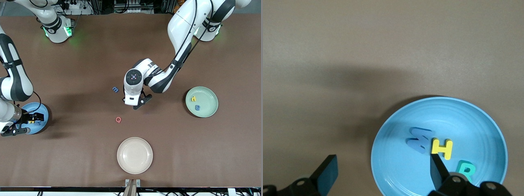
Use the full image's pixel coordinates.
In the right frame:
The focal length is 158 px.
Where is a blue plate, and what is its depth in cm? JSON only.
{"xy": [397, 163], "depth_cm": 25.2}
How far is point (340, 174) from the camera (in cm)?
26.9
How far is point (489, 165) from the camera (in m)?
0.24
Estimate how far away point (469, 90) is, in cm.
23.7
